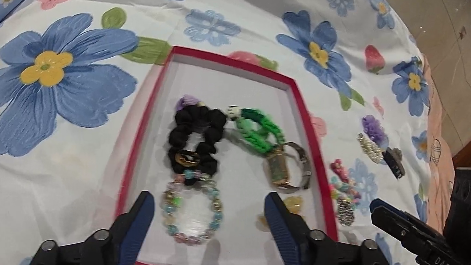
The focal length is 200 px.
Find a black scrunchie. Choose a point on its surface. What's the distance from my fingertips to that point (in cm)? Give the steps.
Where the fingertips would meet: pixel (208, 196), depth ≈ 13.1 cm
Black scrunchie: pixel (192, 117), depth ≈ 21.0 cm
Forward = object depth - fingertip depth = 21.0 - 13.1 = 7.9 cm
Right of the fingertips ≈ -1.7 cm
Down from the fingertips ≈ -6.3 cm
Total distance = sqrt(forward^2 + right^2 + down^2) = sqrt(7.9^2 + (-1.7)^2 + (-6.3)^2) = 10.2 cm
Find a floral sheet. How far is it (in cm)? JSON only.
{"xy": [49, 90], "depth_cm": 18.5}
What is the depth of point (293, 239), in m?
0.07
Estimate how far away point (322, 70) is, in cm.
42.1
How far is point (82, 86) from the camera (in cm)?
20.3
